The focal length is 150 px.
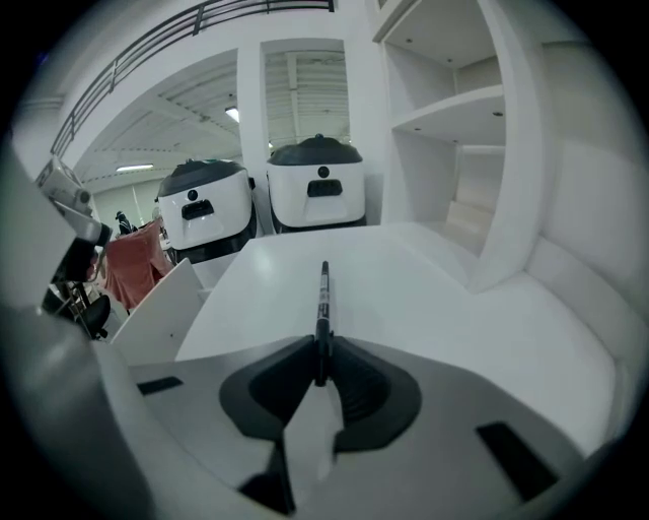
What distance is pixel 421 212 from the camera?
376 mm

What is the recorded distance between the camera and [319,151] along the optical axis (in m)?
0.601

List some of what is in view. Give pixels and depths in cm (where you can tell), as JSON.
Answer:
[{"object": "black pen", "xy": [322, 288]}, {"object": "white tabletop", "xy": [427, 296], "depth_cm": 16.7}]

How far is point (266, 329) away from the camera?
0.144m

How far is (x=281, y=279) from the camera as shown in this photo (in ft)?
0.709

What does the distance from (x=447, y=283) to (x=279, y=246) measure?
314 mm

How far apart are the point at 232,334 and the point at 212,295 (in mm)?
91

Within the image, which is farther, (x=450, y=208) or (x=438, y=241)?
(x=450, y=208)

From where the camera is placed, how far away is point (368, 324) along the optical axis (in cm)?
14.4

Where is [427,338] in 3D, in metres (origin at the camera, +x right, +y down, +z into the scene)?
(0.096, 0.074, 0.120)

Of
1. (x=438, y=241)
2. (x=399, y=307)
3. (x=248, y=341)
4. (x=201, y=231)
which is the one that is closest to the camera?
(x=248, y=341)

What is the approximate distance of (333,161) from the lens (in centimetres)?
63.0

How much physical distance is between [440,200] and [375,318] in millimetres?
426

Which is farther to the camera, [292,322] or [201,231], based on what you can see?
[201,231]

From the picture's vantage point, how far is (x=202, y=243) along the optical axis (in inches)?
26.59

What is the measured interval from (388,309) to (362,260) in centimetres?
10.6

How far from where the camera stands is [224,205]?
0.665 meters

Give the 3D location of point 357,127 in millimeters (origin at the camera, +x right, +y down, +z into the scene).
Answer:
(252, -1088, 995)
